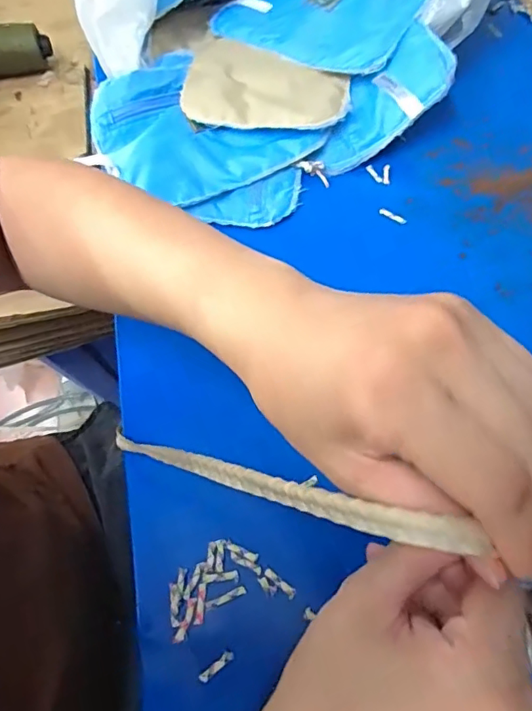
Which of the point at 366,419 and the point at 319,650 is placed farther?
the point at 319,650

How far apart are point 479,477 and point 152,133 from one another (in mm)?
480

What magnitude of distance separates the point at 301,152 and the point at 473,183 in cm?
17.4

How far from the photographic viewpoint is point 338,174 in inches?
20.31

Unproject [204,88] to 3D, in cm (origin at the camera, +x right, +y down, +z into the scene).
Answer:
(-5.9, -27.2, 52.4)

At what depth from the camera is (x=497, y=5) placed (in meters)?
0.619

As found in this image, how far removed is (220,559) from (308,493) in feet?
0.578

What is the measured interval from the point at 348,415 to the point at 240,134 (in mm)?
434

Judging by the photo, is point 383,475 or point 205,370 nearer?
point 383,475

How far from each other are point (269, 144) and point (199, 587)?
401 mm

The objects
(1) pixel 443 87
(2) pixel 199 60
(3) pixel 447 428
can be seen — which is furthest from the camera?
(2) pixel 199 60

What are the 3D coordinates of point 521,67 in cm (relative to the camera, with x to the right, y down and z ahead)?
(30.8, -34.1, 58.2)

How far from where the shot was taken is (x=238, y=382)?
41.1 cm

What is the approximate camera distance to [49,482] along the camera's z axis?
0.453 m

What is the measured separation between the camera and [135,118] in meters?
0.516

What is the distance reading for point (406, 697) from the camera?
0.163m

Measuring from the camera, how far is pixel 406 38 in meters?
0.492

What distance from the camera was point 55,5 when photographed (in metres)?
0.715

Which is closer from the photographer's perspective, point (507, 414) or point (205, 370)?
point (507, 414)

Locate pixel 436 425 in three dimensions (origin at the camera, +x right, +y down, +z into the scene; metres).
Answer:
(0.049, 0.020, 0.140)

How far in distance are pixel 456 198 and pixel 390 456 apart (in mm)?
398

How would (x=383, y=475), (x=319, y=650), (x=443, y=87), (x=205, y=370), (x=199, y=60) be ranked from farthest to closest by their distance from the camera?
(x=199, y=60)
(x=443, y=87)
(x=205, y=370)
(x=319, y=650)
(x=383, y=475)

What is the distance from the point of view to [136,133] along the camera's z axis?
0.514 m
